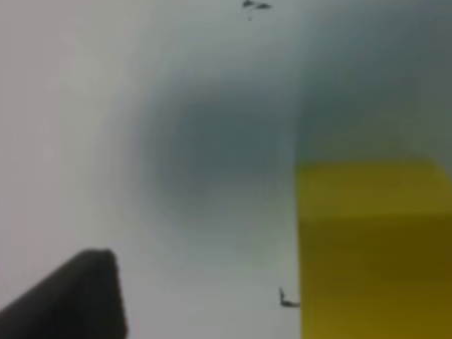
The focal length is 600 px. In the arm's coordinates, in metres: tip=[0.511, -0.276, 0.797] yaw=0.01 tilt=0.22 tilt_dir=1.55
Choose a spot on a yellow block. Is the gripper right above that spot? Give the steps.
Yellow block: at (389, 230)
Where the gripper would land: (336, 261)
Gap right in the image ≈ 0.011 m
Gap up in the image ≈ 0.006 m
Image right, in the arm's axes = (cos(yaw), sin(yaw)) = (cos(0.01), sin(0.01)) = (1.000, 0.010)
Image up, in the arm's axes = (-sin(yaw), cos(yaw)) = (-0.010, 1.000)
Move = gap right × image right + gap up × image up = 0.011 × (1.000, 0.010) + 0.006 × (-0.010, 1.000) = (0.011, 0.006) m
Goal = tip + move = (0.511, -0.276) + (0.011, 0.006) = (0.522, -0.270) m
Length of the move = √(0.011² + 0.006²) = 0.013 m
Lined up (within 0.02 m)? 0.013 < 0.02, so yes
